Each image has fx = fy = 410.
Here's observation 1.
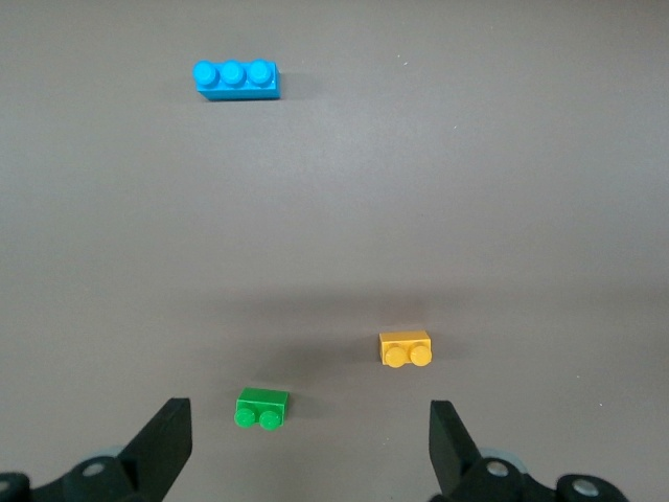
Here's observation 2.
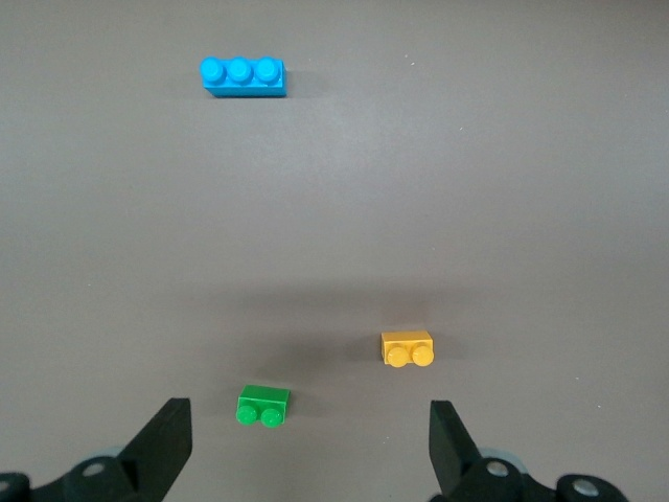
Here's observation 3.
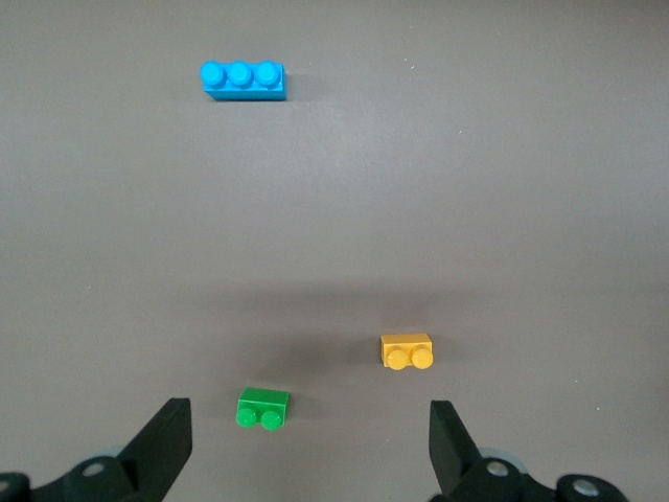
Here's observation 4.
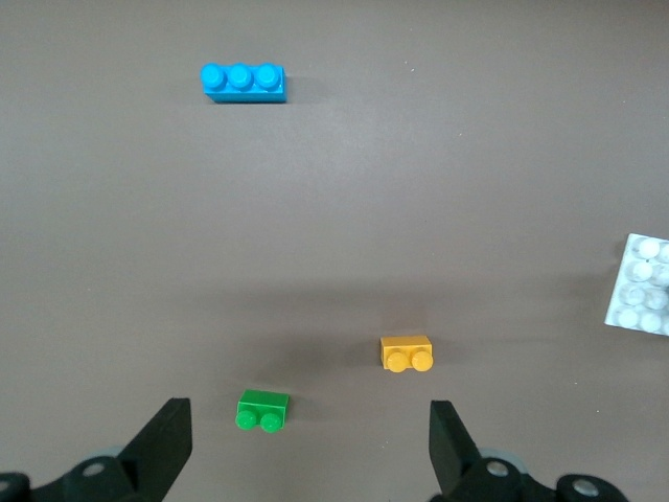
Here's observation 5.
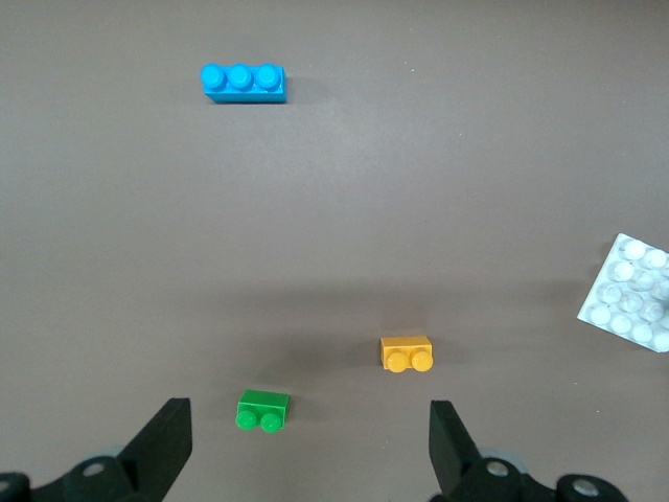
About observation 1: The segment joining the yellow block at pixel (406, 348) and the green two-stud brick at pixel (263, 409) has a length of 8.0 inches.
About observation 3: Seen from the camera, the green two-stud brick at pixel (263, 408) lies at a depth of 20.8 inches.
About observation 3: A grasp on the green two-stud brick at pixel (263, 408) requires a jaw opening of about 2.5 inches.
